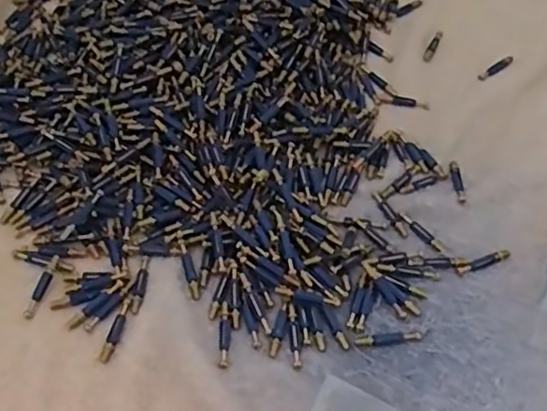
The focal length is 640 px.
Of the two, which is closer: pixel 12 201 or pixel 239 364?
pixel 239 364

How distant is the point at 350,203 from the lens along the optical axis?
44.3 centimetres

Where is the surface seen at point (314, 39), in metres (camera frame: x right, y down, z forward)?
(0.033, -0.132, 0.513)

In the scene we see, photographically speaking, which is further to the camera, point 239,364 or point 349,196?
point 349,196

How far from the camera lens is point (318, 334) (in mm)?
382

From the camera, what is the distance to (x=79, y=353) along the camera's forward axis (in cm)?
36.9

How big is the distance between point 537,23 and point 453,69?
9.6 centimetres

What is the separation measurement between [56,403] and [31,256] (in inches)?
3.84

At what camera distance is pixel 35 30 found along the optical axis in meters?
0.528

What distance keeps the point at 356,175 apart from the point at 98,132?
18.4 centimetres

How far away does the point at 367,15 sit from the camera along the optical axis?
1.802ft

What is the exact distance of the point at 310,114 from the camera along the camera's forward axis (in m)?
0.477

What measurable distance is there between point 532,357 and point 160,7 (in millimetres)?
378

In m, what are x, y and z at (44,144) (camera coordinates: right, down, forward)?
(-0.160, -0.043, 0.451)

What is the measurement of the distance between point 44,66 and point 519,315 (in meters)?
0.385

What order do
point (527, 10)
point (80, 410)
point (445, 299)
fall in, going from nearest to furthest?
1. point (80, 410)
2. point (445, 299)
3. point (527, 10)

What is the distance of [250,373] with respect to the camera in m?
0.369

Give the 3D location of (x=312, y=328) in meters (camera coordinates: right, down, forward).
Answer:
(0.024, 0.073, 0.384)

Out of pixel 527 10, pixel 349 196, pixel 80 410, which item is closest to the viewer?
pixel 80 410

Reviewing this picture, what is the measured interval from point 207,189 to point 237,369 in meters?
0.126

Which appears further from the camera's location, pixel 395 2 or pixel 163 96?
pixel 395 2

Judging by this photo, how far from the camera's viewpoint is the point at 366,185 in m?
0.452

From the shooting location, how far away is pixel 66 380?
360mm
